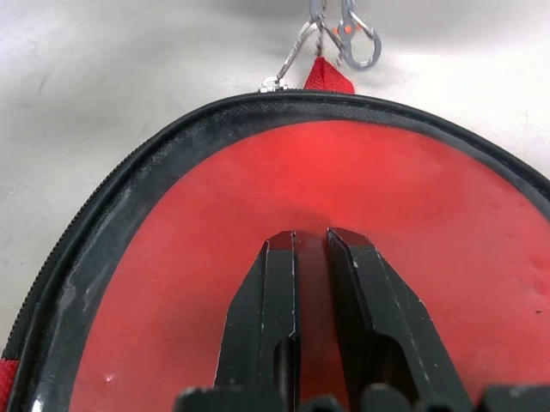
Camera-to-pixel (x=78, y=52) range (centimeters)? -> 16.1 centimeters.
How long would a straight line from pixel (x=236, y=258) to pixel (x=468, y=203) be (centimeters)? -> 7.9 centimeters.
What's the range from the camera to pixel (x=285, y=261) (centimeters)? -> 7.8 centimeters.
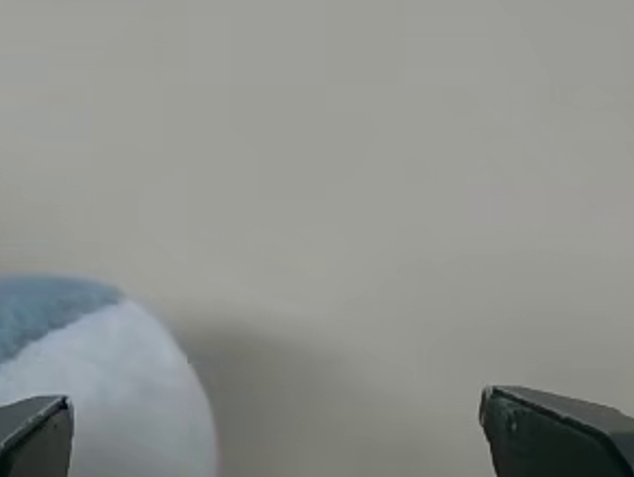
Camera-to-pixel (x=49, y=427) range (centimeters)? -> 8.5 centimeters.
How long would a straight line from pixel (x=96, y=362) to pixel (x=519, y=404) be (centimeters)? -> 6.8 centimeters.
What's the range from the camera to pixel (x=40, y=401) (centimeters)? -> 9.2 centimeters.
